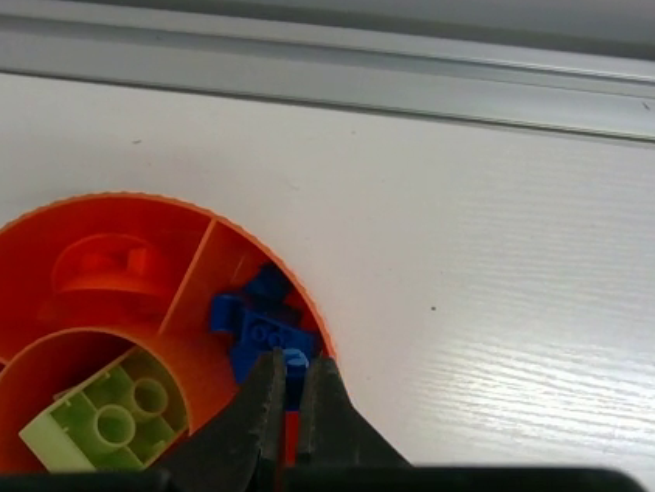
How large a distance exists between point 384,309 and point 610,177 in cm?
12.5

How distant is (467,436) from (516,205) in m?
0.112

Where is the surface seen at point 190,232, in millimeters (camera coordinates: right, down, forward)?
(-49, -5, 220)

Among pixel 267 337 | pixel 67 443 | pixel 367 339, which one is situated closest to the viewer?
pixel 67 443

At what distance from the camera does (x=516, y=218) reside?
11.46 inches

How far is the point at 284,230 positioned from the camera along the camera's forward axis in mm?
295

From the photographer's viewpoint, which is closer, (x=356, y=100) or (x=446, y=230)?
(x=446, y=230)

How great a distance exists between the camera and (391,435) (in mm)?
281

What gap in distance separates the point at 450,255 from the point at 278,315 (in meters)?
0.099

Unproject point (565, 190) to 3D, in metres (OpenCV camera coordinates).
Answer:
(0.114, -0.026, 0.292)

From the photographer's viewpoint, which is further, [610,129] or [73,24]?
[73,24]

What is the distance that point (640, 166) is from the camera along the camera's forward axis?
11.46 inches

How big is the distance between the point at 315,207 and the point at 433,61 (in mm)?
98

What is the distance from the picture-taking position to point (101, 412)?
17.7cm

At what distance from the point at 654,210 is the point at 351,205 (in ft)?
0.472

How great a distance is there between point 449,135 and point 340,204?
62 mm

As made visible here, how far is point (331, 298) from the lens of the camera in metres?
0.290

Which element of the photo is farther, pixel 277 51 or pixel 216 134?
pixel 277 51

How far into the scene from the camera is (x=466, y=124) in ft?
0.990

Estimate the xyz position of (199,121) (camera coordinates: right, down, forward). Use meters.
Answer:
(-0.063, -0.060, 0.303)

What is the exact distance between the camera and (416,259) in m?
0.290

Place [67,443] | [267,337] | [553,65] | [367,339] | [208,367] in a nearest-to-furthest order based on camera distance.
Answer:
1. [67,443]
2. [208,367]
3. [267,337]
4. [367,339]
5. [553,65]

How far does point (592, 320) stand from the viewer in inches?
11.18
